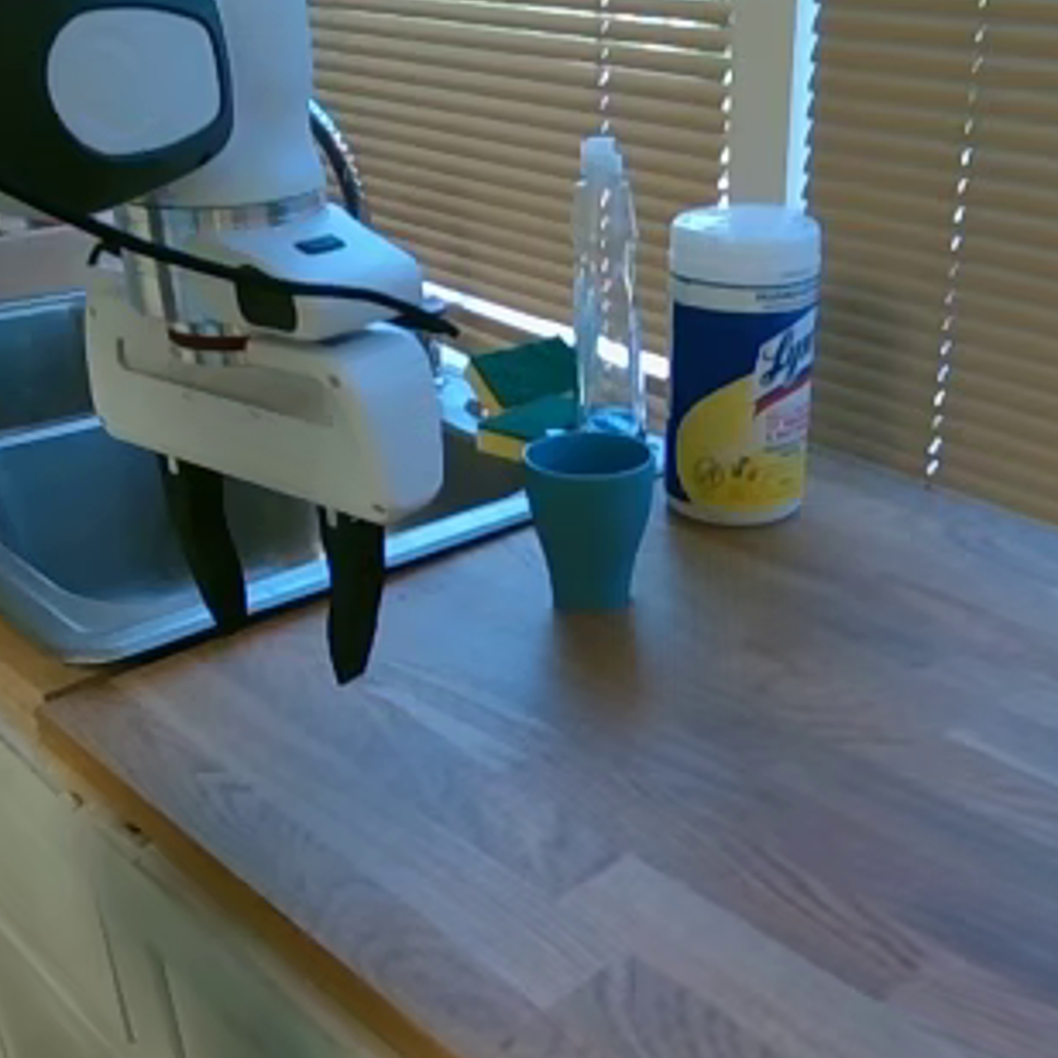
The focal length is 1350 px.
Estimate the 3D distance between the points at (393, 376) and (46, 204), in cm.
13.9
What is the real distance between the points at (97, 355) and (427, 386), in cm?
18.4
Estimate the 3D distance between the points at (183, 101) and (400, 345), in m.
0.120
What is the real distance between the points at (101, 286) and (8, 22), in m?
0.201
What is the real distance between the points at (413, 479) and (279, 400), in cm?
7.0
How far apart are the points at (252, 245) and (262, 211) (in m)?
0.015
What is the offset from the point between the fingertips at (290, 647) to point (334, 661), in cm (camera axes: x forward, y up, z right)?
-3.5, -0.8, 3.0
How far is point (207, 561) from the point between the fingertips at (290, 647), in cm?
5.8
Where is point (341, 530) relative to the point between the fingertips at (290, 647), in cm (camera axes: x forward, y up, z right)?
-8.0, 4.7, 4.3
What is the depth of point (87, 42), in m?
0.432
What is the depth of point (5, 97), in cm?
42.4
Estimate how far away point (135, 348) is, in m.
0.618
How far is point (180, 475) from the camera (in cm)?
64.8
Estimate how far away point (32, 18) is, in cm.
42.0
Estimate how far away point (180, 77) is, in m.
0.462
